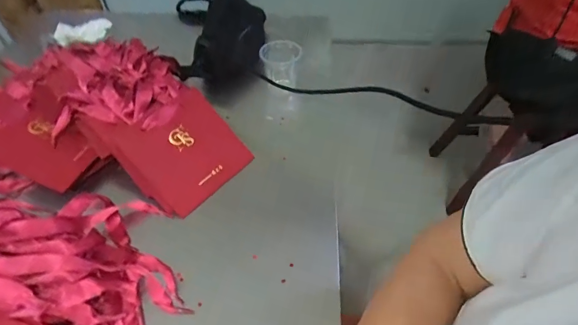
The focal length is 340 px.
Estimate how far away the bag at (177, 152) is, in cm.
49.0
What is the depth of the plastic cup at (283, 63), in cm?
60.5
